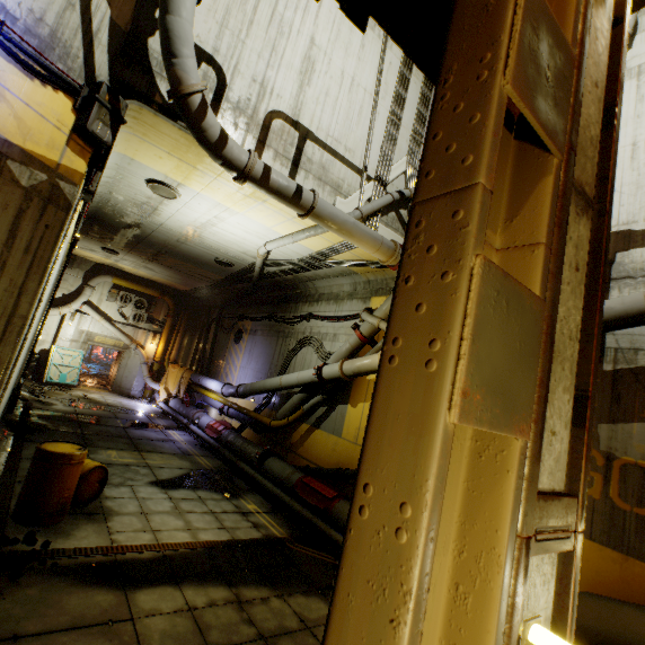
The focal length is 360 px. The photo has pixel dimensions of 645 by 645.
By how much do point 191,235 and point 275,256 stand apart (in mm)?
2945

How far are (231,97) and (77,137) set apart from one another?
2.90m

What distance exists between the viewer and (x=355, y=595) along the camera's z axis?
3.25 feet

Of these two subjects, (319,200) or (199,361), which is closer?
(319,200)

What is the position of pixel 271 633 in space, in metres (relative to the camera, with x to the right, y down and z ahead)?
(-0.70, 4.16, 4.93)

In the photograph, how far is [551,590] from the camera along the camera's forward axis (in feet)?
5.04

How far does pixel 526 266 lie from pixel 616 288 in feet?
23.6

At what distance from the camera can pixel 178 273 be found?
1840 centimetres

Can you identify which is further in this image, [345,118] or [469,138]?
[345,118]

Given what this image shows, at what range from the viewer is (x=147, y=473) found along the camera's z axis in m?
9.58

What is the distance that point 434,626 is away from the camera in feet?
3.97

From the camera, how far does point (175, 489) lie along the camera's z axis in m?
8.94

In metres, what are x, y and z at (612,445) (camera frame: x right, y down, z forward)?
(4.80, 2.04, 6.26)

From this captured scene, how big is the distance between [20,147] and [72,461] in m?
5.00

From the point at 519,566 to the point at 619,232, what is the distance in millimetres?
8022

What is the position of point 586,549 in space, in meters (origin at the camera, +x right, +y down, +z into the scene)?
(4.27, 3.68, 6.15)

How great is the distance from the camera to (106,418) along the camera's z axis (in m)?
14.4

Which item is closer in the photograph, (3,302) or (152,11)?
(3,302)

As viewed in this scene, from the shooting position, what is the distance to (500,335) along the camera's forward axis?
1.09 m

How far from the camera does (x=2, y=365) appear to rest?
4.76 meters

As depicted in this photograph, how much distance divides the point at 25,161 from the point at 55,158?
1.40 feet

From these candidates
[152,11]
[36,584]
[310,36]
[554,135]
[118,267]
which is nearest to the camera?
[554,135]

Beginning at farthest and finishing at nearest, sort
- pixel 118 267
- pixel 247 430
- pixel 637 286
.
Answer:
pixel 118 267 > pixel 247 430 > pixel 637 286
